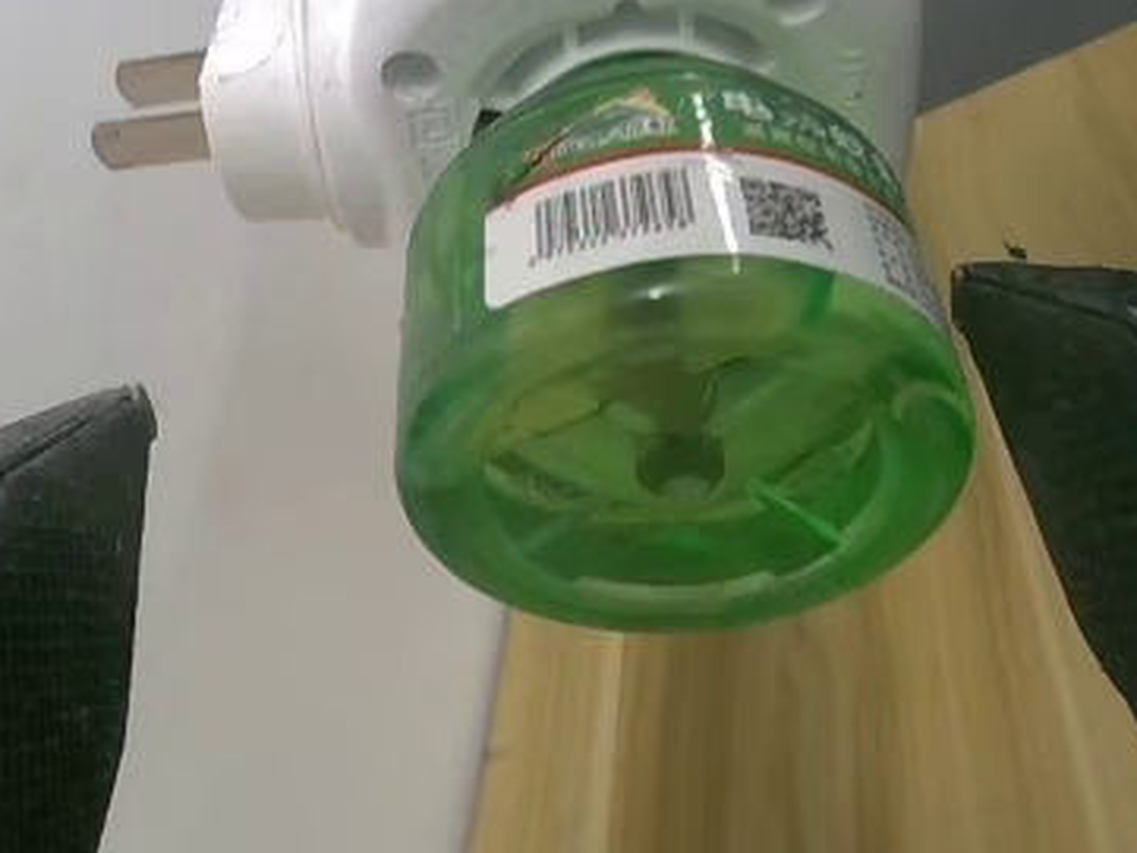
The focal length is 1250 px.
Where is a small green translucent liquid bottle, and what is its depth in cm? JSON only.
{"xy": [688, 407], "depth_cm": 9.7}
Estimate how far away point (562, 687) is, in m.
0.390
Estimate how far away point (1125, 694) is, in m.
0.082
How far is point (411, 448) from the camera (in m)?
0.101
